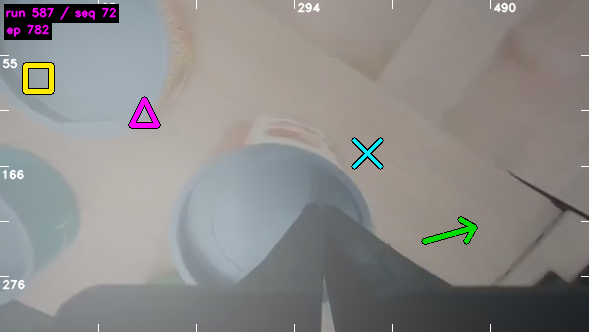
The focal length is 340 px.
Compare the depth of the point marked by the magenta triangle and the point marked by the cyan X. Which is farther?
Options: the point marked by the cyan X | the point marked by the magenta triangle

the point marked by the cyan X

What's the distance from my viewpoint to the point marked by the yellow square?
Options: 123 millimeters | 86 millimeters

123 millimeters

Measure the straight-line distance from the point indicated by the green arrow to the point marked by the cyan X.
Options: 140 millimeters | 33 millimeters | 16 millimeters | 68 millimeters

68 millimeters

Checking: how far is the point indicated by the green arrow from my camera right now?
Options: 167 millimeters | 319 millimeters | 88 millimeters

167 millimeters

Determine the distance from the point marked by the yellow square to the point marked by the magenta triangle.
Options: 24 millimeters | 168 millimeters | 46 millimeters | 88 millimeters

46 millimeters

